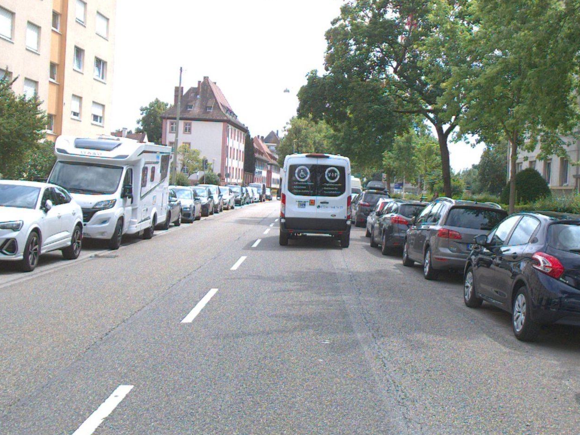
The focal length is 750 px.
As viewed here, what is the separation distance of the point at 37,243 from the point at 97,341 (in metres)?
6.78

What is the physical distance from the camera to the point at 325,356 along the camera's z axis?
7076mm

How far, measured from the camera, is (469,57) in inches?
1107

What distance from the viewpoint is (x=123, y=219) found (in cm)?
1974

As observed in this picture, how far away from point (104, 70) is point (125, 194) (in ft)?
110

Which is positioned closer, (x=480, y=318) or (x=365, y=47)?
(x=480, y=318)

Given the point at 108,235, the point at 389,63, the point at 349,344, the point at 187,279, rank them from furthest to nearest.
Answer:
the point at 389,63 → the point at 108,235 → the point at 187,279 → the point at 349,344

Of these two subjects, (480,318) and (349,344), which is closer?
(349,344)

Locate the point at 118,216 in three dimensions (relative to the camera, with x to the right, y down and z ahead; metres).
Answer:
(-4.27, -0.03, 18.94)

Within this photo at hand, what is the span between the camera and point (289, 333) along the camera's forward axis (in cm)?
813

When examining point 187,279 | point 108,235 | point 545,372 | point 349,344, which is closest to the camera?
point 545,372

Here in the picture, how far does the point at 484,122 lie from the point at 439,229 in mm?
12621

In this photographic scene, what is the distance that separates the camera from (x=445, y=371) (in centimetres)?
668

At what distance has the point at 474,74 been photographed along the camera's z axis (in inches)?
1047

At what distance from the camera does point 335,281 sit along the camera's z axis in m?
12.9

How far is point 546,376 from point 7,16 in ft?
115

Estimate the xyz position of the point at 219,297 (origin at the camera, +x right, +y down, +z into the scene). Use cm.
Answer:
(-101, 110, 1091)

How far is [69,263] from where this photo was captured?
15.8 meters

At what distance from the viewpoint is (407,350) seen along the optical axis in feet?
24.0

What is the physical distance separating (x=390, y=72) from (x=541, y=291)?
33.7m

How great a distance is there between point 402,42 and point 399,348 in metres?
36.7

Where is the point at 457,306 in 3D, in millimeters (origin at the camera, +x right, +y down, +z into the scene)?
(2483, 1252, 11096)

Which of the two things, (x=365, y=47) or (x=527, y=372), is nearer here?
(x=527, y=372)
